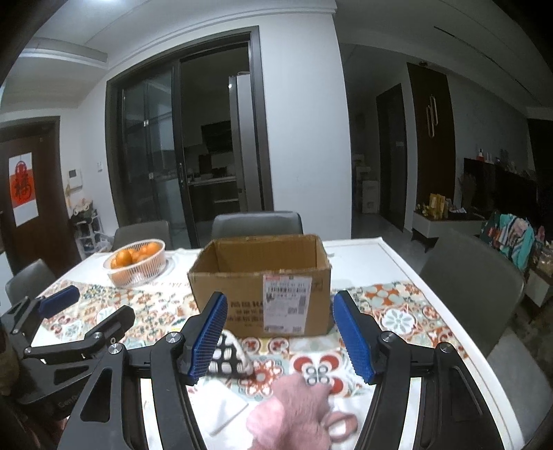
What's the camera depth reading for point column 280, row 362 (centimetres)? Roughly is fine.
=> 32 cm.
Point column 123, row 262 or point column 300, row 206, which one's closer?
=> Point column 123, row 262.
What's the length of the vector from point column 381, row 91 to point column 414, row 308 (centimetres)? Roughly is fine.
=> 351 cm.
Say the depth of point column 324, row 68. Answer in centimetres. Roughly is fine.
=> 115 cm.
In this picture, how far from the camera is point column 427, row 151 (centimetres)? Roughly is fine.
=> 194 cm.
Checking: how far is point column 381, row 91 from my camera right now (centimetres)? Roughly is fine.
=> 251 cm.
Estimate the camera's range to point column 414, row 308. Answer in centimetres. Roughly is fine.
=> 39 cm.
